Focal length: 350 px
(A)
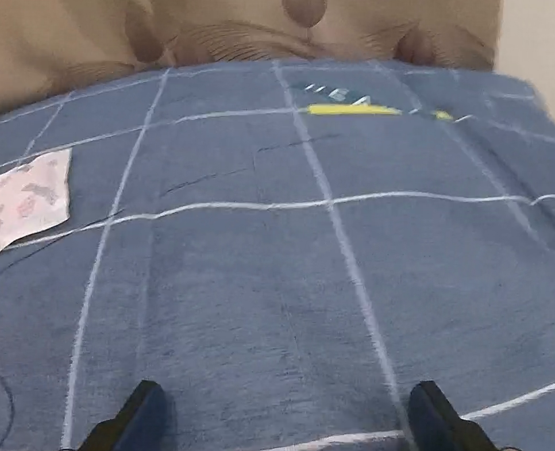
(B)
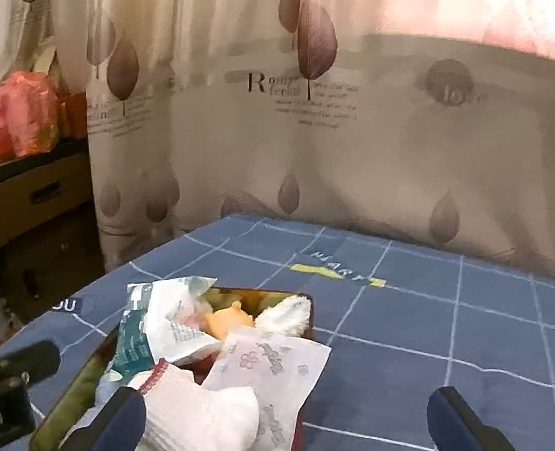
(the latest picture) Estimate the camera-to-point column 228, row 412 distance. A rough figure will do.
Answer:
Approximately 19 cm.
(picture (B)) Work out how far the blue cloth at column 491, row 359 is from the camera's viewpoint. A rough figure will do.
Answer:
Approximately 30 cm.
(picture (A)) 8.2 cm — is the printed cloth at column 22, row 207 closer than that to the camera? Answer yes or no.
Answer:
No.
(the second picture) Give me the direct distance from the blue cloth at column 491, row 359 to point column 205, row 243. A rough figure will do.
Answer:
Approximately 46 cm.
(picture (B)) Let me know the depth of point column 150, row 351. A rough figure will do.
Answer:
Approximately 24 cm.
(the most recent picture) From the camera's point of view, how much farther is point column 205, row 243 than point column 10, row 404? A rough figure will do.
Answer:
Approximately 50 cm.
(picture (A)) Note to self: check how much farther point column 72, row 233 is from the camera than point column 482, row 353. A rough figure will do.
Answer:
Approximately 6 cm.
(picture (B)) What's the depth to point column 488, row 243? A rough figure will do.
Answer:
Approximately 51 cm.
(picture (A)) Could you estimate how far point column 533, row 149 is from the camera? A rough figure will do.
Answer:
Approximately 28 cm.
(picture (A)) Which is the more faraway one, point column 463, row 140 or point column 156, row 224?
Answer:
Point column 463, row 140.
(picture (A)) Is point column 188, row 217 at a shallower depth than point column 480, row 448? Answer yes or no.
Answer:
No.
